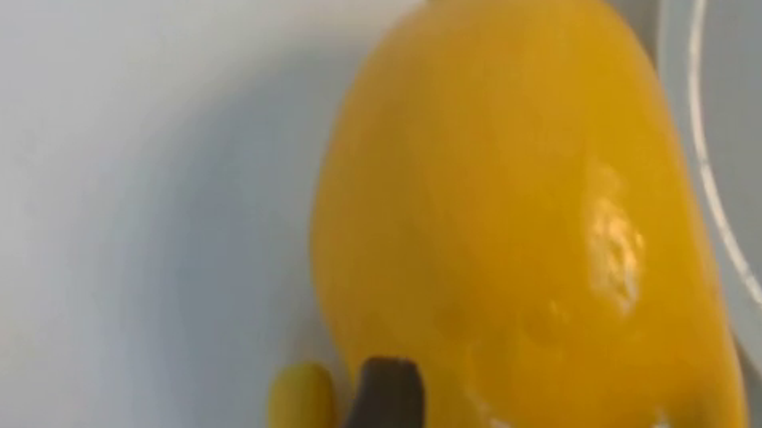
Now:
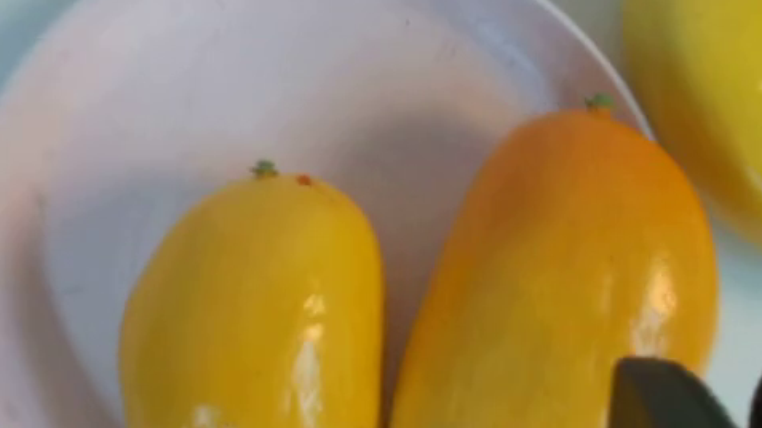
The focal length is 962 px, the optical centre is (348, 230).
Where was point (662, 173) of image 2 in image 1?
out of view
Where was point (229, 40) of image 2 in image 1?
out of view
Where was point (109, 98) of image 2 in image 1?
out of view
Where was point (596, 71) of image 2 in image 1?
out of view
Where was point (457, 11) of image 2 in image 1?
out of view
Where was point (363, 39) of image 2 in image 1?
out of view
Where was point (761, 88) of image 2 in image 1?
out of view
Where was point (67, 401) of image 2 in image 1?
out of view
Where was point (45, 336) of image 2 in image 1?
out of view
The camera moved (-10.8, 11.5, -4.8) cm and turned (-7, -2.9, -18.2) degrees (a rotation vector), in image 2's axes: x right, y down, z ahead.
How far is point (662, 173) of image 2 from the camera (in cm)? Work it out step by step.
Match in image 1: out of view, so can't triangulate
Estimated depth ~ 20.8 cm
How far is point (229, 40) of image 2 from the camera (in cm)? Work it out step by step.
Match in image 1: out of view, so can't triangulate
Estimated depth ~ 25.5 cm
